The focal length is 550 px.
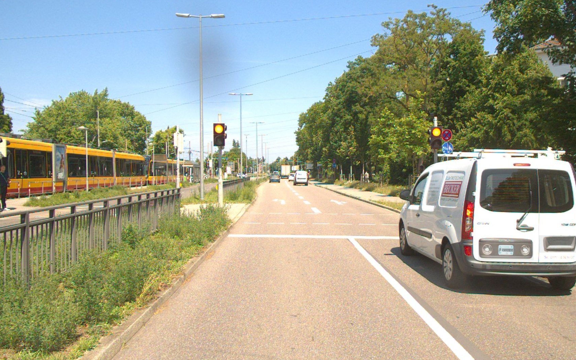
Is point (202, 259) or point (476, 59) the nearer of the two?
point (202, 259)

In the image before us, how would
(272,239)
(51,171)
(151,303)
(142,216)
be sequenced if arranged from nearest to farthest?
(151,303) < (142,216) < (272,239) < (51,171)

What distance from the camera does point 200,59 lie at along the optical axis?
26371mm

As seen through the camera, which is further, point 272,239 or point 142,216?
point 272,239

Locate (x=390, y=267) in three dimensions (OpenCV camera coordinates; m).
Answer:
(1.68, 1.37, 8.91)

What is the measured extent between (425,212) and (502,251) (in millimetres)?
1952

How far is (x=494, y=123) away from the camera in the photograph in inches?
1510

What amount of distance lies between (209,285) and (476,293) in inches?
140

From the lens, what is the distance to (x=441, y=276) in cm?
831

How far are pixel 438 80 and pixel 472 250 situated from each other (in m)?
47.2

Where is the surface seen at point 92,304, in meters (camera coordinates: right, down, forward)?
(-1.76, 1.07, 5.03)

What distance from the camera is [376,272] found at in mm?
8622

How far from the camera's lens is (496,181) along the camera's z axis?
7418 mm

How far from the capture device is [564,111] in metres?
22.9

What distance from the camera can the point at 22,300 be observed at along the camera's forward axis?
4803 mm

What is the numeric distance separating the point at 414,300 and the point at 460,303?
22.2 inches

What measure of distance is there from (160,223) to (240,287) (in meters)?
5.27

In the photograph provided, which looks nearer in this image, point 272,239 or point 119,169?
point 272,239

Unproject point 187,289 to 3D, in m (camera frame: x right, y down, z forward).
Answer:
(-1.32, 1.38, 7.26)

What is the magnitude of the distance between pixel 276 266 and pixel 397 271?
6.48ft

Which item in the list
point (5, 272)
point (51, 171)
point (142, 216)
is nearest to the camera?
point (5, 272)

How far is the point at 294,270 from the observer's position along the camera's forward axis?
8.70 metres

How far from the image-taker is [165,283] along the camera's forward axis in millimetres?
6942
